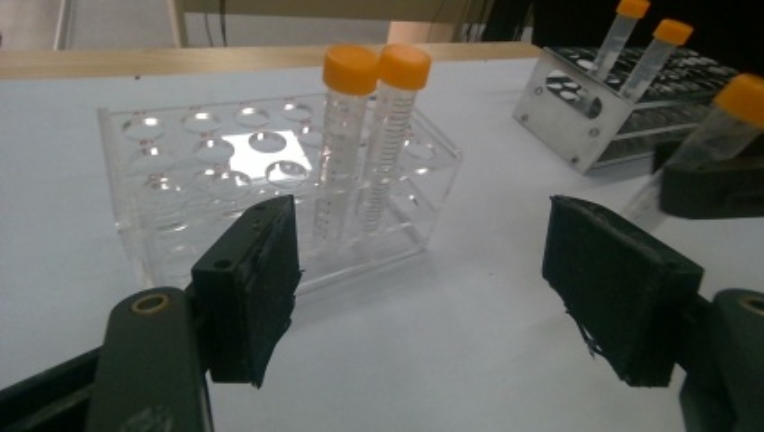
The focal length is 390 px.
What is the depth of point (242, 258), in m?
0.071
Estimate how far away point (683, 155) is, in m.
0.154
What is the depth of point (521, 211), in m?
0.295
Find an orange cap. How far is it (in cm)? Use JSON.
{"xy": [352, 65], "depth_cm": 14.0}
